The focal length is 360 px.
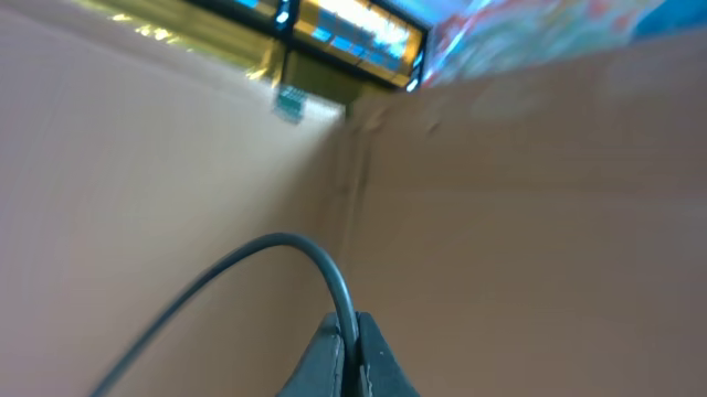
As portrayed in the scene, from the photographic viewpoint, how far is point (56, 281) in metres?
0.379

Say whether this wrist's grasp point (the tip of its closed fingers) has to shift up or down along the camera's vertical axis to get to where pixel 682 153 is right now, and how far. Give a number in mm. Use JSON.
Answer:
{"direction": "up", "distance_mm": 69}

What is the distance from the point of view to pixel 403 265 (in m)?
0.461

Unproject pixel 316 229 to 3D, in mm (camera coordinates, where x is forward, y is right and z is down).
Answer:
(576, -54, 52)

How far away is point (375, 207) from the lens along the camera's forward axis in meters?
0.518

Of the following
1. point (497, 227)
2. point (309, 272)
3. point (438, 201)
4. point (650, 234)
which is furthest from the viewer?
point (309, 272)

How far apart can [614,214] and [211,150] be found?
0.450 meters

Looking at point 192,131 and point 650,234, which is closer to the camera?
point 650,234

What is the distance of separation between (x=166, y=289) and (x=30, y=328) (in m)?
0.130

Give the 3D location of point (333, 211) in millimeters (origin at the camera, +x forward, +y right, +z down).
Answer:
(581, -27, 22)

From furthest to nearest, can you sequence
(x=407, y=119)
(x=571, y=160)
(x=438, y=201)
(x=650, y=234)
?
1. (x=407, y=119)
2. (x=438, y=201)
3. (x=571, y=160)
4. (x=650, y=234)

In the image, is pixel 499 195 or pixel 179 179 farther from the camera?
pixel 179 179

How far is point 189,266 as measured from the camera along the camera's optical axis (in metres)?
0.462

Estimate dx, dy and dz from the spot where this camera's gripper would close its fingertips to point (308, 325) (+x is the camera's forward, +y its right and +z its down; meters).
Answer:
(0.476, -0.066, 0.170)

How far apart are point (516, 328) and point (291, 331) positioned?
33.8 cm

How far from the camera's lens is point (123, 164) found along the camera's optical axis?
41.8cm

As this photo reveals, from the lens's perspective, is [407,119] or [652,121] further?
[407,119]

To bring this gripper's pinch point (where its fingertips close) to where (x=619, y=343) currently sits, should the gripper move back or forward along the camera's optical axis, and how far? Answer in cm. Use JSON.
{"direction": "forward", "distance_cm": 18.6}

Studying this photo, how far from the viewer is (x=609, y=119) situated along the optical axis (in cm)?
31.7

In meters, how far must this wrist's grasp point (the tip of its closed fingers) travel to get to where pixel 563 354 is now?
0.300

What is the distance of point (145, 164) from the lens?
16.95 inches

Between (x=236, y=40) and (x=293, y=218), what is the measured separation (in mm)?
2440

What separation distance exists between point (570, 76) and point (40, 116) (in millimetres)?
546

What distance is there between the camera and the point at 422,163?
469 millimetres

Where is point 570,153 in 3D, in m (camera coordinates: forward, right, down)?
(0.336, 0.208, -0.041)

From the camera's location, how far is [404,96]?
0.513 m

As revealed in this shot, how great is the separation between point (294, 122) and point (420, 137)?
0.192 meters
